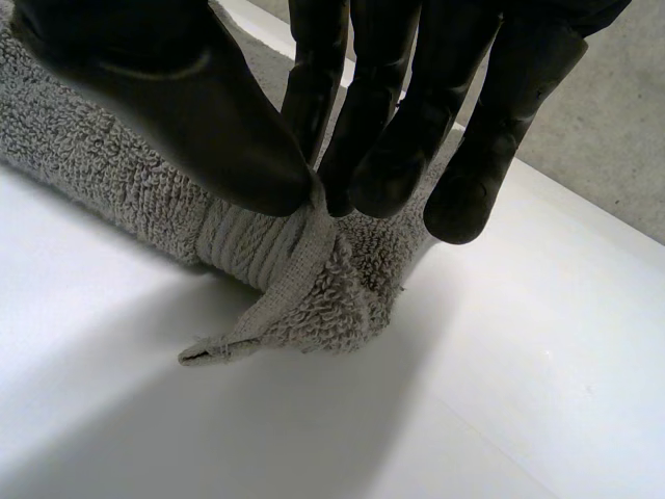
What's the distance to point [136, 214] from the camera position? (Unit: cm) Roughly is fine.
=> 20
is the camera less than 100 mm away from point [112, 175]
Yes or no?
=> no
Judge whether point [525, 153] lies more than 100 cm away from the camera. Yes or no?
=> no
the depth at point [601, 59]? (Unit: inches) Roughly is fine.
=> 21
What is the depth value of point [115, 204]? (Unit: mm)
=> 204
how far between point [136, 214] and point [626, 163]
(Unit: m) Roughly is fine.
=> 0.61
